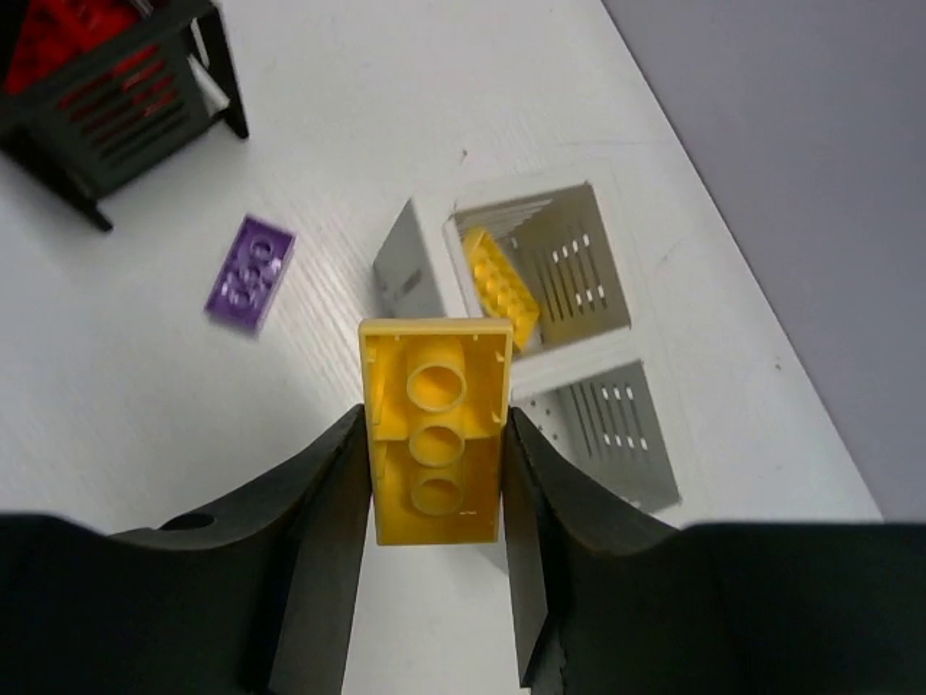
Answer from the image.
[request] Compared with panning right, does panning the camera left carry less or more chance of the purple lego at (258, 254) blocking the middle of the view?
[reply] more
[request] Rotating the image by a half turn, which half holds the purple lego at (258, 254), left or right?
[reply] right
[request] Looking from the bottom of the picture upward, is the long yellow lego at (436, 372) seen later than the purple lego at (258, 254)?
[reply] no
